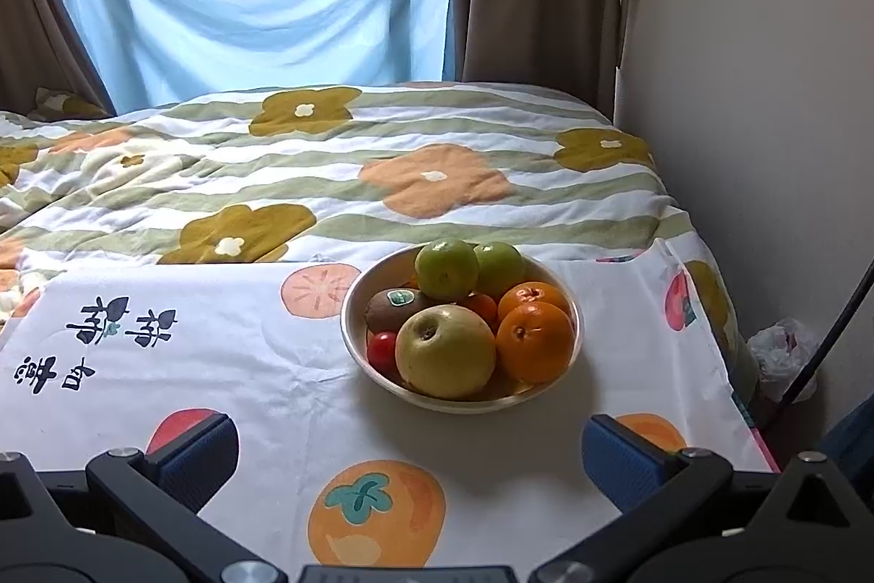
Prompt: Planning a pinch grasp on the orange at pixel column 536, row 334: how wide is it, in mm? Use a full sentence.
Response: The orange at pixel column 536, row 334 is approximately 54mm in width.

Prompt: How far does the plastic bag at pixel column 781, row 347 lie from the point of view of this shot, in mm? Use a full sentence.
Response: In this image, the depth of the plastic bag at pixel column 781, row 347 is roughly 760mm.

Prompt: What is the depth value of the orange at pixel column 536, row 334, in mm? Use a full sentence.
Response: The z-distance from the camera to the orange at pixel column 536, row 334 is 357mm.

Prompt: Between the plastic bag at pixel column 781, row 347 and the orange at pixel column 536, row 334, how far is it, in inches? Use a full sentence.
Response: The actual distance between the orange at pixel column 536, row 334 and the plastic bag at pixel column 781, row 347 is close to 27.3in.

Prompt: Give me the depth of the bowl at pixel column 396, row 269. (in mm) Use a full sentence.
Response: The bowl at pixel column 396, row 269 sits 489mm from the camera.

